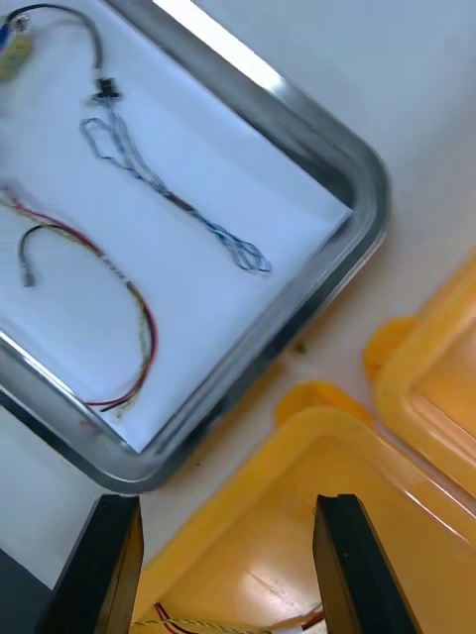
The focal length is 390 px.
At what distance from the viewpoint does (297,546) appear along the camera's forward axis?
274mm

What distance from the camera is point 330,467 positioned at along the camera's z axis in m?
0.261

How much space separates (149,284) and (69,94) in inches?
5.00

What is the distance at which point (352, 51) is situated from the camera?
219 mm

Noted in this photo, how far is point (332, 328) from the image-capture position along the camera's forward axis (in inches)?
9.75

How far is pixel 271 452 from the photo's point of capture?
195mm

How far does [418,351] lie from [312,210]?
4.08 inches

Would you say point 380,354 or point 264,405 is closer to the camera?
point 380,354

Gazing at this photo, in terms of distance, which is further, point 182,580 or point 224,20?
point 182,580

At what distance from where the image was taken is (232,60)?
205mm

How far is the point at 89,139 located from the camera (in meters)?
0.243

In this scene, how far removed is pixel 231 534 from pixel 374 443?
149mm

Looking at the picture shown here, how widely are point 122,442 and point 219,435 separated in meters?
0.069

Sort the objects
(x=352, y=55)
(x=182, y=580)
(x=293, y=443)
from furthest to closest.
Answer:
(x=182, y=580) → (x=352, y=55) → (x=293, y=443)

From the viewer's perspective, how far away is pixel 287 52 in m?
0.223

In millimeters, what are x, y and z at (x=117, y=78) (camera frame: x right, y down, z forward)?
(-68, -144, 235)

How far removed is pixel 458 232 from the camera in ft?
0.750

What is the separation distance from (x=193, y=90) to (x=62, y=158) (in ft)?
0.305

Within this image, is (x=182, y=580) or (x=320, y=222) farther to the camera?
(x=182, y=580)

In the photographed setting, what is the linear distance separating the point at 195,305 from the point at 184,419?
7.5cm

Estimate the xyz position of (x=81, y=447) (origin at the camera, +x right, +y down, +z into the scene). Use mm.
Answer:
(-97, 86, 255)

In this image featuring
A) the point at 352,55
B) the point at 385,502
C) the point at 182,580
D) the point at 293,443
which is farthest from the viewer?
the point at 182,580

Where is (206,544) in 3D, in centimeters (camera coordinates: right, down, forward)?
(-1.2, 12.3, 21.0)
